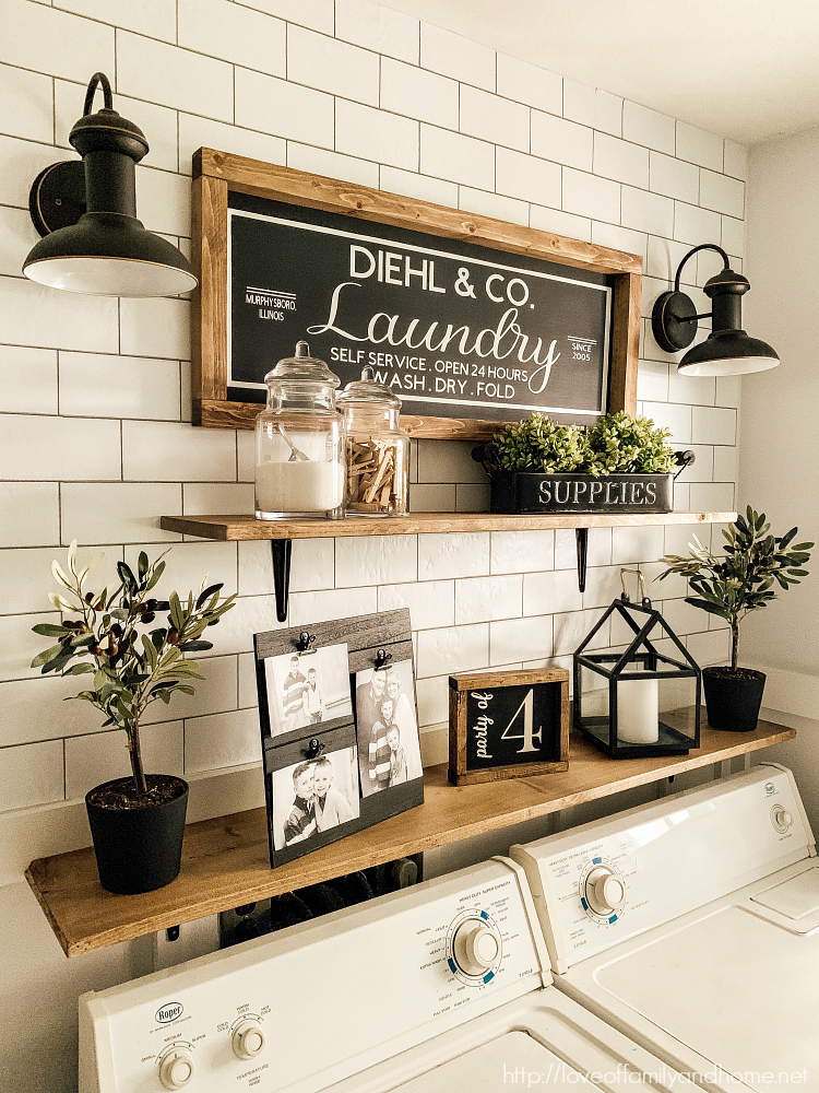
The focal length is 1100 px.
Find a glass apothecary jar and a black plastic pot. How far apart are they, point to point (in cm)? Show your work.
Glass apothecary jar: pixel (299, 442), depth ~ 137.9 cm
Black plastic pot: pixel (139, 838), depth ~ 127.3 cm
Offset across the image ~ 50.1 cm
Depth offset = 137.9 - 127.3 = 10.6 cm
Total distance = sqrt(offset across the image**2 + depth offset**2) = sqrt(50.1**2 + 10.6**2) = 51.2 cm
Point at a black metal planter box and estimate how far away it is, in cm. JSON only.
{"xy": [581, 492], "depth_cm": 163.7}
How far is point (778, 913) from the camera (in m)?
1.713
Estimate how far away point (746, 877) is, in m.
1.804
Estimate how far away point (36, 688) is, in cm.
137.9
